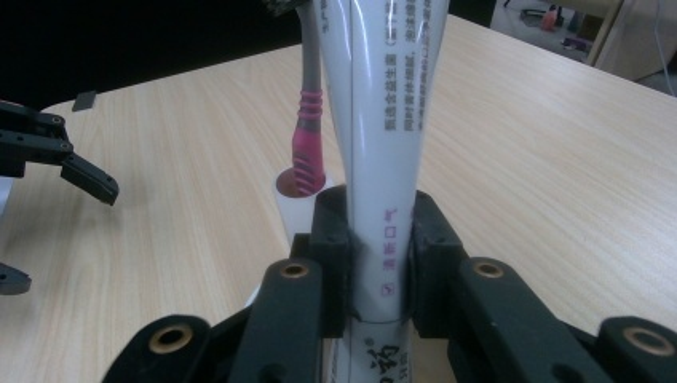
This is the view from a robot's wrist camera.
### Would you say the spot at pixel [205, 300] or the spot at pixel [312, 155] is farther from the camera?
spot at pixel [205, 300]

### Is the spot at pixel [104, 117] more remote from the camera than the spot at pixel [604, 66]?
No

### Distance, the spot at pixel [104, 117] to the spot at pixel [312, 155]? [cm] Roughly is fine.
36

### Say whether the spot at pixel [206, 241] is located less than 50 cm from the camera that shot this.
Yes

### how far between the spot at pixel [604, 66] and the spot at pixel [107, 171]
[cm] Roughly is fine.
185

